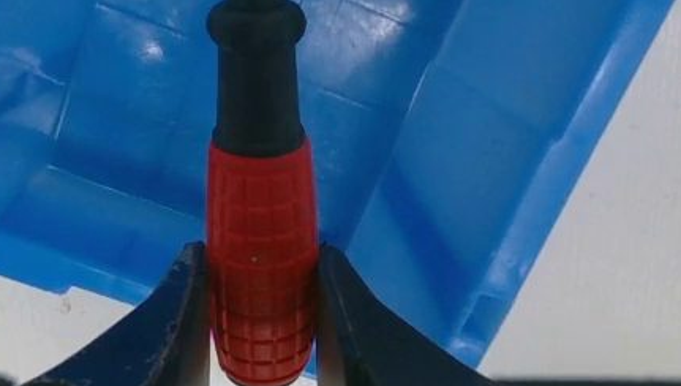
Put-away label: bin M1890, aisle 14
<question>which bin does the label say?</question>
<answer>M1890</answer>
<question>depth from camera for the point at 321,321
Give it in cm.</question>
<answer>12.6 cm</answer>
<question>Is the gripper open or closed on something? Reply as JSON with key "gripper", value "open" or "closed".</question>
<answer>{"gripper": "closed"}</answer>
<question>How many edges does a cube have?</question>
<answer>A cube has 12 edges.</answer>
<question>How much is the distance from the point at 343,22 to the point at 261,253 (cm)?</question>
<answer>14.4 cm</answer>
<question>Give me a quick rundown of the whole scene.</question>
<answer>A red and black object with a grid-textured red part sits at the gripper's dark fingers. Behind it is a blue plastic tray or container on a pale, whitish surface.</answer>
<question>Report the depth value at the point at 163,34. Give it in cm.</question>
<answer>24.3 cm</answer>
<question>I'd like the distance from the camera to the point at 261,253. Give it in cm.</question>
<answer>12.7 cm</answer>
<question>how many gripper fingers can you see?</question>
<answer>Two</answer>
